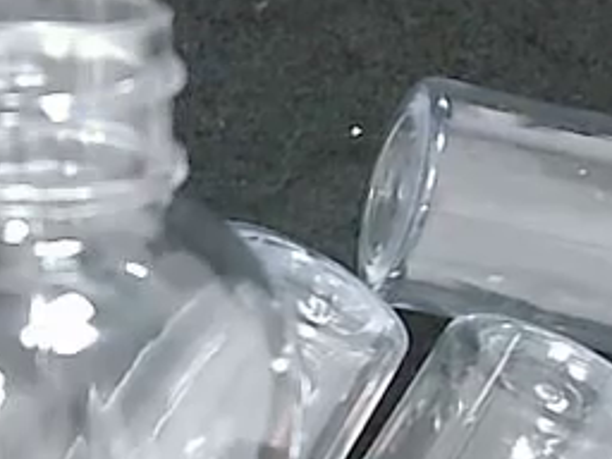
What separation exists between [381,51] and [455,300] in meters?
0.058

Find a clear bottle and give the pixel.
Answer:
(60, 450)

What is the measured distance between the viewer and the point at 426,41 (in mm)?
233

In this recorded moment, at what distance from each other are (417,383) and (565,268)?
33 mm

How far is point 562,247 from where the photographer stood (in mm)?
194

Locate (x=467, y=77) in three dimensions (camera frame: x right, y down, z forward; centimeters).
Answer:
(3.2, -3.0, 23.3)

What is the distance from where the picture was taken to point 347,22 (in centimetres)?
23.2

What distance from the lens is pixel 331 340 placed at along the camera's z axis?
0.617 ft

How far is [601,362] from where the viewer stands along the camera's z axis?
20.5cm

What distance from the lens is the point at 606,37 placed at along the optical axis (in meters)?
0.241

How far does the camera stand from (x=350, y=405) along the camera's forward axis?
19.1 centimetres

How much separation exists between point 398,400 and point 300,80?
0.068 metres

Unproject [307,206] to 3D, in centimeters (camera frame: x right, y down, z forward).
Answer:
(0.0, -0.4, 22.0)

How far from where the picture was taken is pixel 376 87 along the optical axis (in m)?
0.229

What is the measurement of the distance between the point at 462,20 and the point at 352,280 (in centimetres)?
7.2
